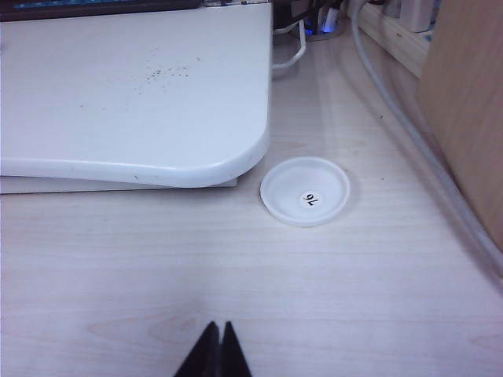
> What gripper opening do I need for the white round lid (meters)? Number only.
0.070
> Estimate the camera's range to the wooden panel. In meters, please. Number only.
0.251
